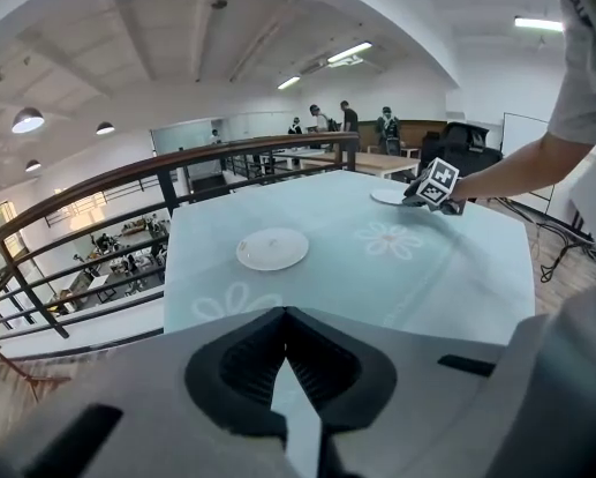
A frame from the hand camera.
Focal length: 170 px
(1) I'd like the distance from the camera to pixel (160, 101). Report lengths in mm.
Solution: about 3320 millimeters
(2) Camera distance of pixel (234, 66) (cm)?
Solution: about 346.0 centimeters
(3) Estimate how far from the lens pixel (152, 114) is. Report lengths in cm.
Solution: about 342.6 centimeters
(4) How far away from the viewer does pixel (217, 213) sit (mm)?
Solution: about 569 millimeters
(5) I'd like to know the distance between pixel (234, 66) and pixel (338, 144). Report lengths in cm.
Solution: about 521.4 centimeters
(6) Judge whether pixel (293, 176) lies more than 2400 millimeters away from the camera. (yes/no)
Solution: no
